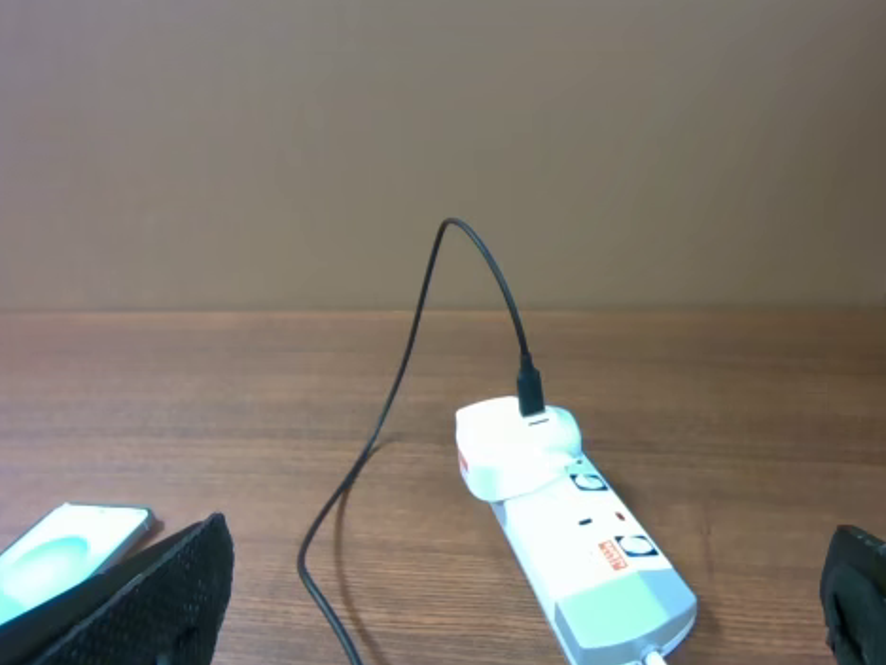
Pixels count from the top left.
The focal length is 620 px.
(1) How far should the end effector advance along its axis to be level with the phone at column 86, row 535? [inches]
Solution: Approx. 7.8 in.
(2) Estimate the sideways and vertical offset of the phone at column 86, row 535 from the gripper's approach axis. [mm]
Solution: It's 259 mm left and 186 mm down.
